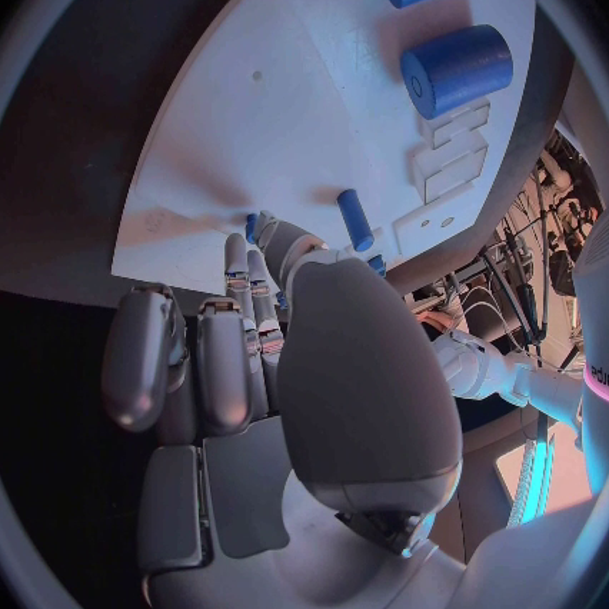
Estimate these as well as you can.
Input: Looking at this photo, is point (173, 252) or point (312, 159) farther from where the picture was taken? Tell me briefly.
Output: I'd go with point (173, 252).
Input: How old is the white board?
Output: Can't tell from the photo.
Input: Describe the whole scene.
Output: A grey and white robotic hand is seen close up, with its fingers near a white surface that holds blue cylinders and some clear blocks. On the right are white robot parts, a glowing cyan strip and a clutter of cables. The left side of the view is mostly dark.
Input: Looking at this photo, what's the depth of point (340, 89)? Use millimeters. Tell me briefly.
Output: Looks like 79 mm.
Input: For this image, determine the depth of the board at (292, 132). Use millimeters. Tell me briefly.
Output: About 97 mm.
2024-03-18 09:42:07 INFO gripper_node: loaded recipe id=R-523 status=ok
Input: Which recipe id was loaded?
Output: The recipe id loaded was R-523.
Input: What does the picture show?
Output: A robotic hand with grey fingers reaches over a white board holding blue cylinders and clear blocks.
